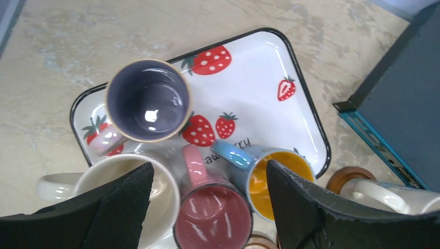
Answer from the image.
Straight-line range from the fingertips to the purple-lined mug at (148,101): 20.9 centimetres.
